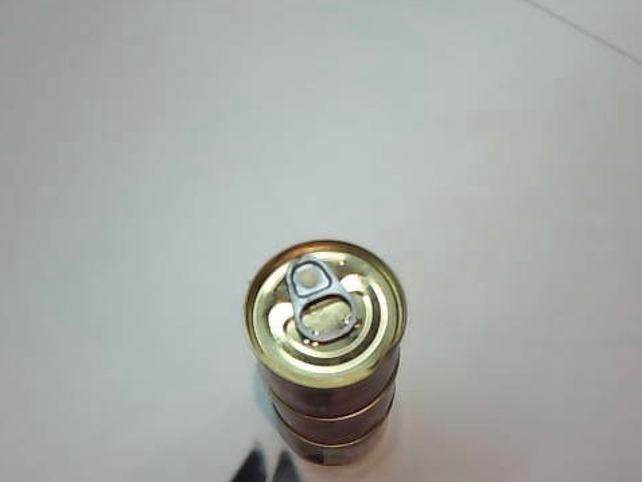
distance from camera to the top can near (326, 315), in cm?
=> 19.8 cm.
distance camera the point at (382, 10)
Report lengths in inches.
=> 17.6 in.
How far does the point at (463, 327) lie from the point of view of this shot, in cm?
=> 31.0 cm.
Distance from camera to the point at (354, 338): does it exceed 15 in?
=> No.
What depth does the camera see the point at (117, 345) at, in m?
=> 0.309 m.
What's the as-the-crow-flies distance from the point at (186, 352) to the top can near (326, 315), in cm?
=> 13.2 cm.
